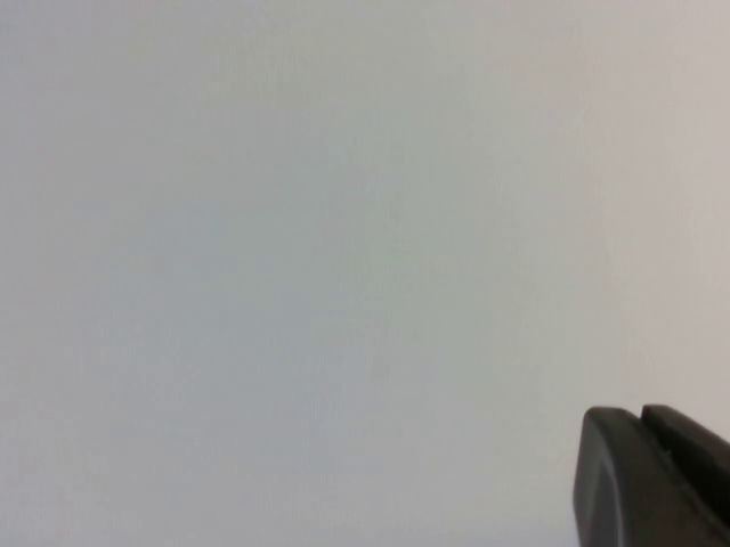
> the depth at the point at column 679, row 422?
approx. 9.9 centimetres
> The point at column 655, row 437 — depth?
approx. 9.8 centimetres
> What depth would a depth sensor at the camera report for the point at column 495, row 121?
approx. 42.2 centimetres
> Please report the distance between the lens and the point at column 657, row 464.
approx. 8.9 centimetres
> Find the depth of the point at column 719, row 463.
approx. 8.9 centimetres
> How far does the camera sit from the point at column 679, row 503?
approx. 8.0 centimetres
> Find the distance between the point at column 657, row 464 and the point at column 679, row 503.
approx. 1.0 centimetres
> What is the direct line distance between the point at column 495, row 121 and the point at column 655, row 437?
approx. 34.8 centimetres
